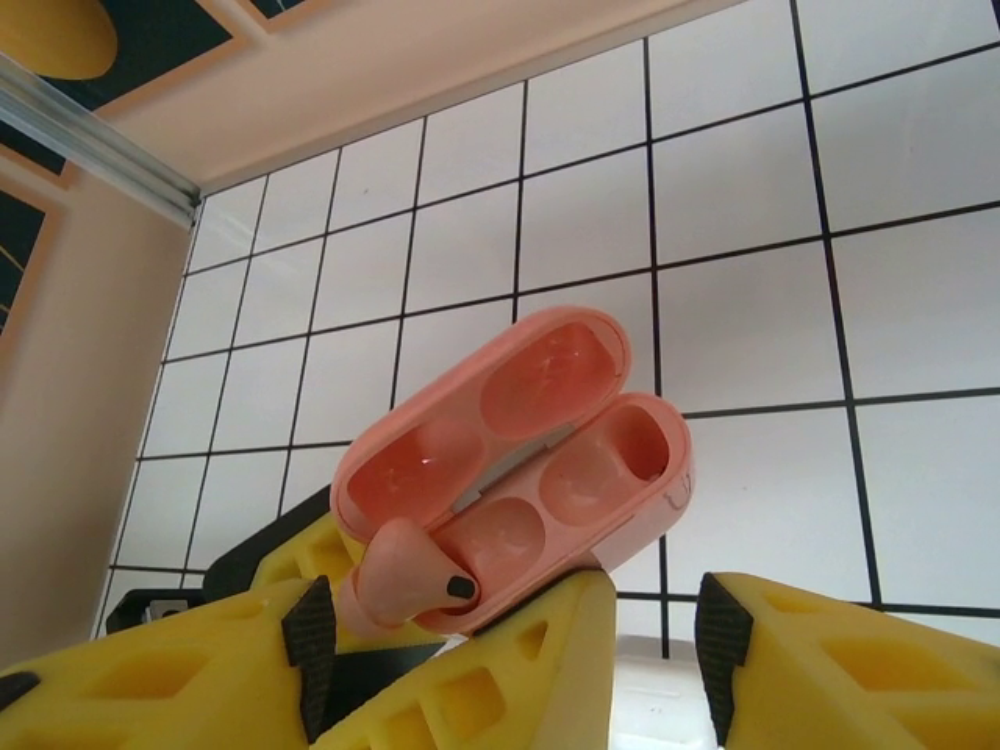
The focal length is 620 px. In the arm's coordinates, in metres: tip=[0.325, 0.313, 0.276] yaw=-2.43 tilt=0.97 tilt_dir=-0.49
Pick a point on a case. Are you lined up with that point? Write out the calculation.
Case: at (532, 471)
Going straight down, the gripper lands at: (553, 613)
Offset right in the picture ≈ -0.003 m
Offset up in the picture ≈ 0.025 m
Picture right, in the arm's axes = (cos(yaw), sin(yaw)) = (cos(-2.43), sin(-2.43)) = (-0.757, -0.653)
Picture up, in the arm's axes = (-sin(yaw), cos(yaw)) = (0.653, -0.757)
Move = offset right × picture right + offset up × picture up = -0.003 × (-0.757, -0.653) + 0.025 × (0.653, -0.757) = (0.019, -0.017) m
Goal = tip + move = (0.325, 0.313) + (0.019, -0.017) = (0.344, 0.296) m
Distance to move = √(0.019² + (-0.017)²) = 0.025 m
Lined up (within 0.02 m)? 0.025 ≥ 0.02, so no
